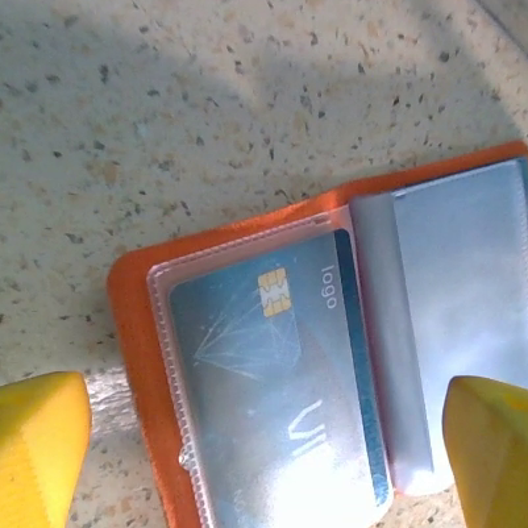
Query: Is the blue card at (x=267, y=327) at a distance of less than 2cm from the tips of the gripper fingers?
(A) No
(B) Yes
Result: A
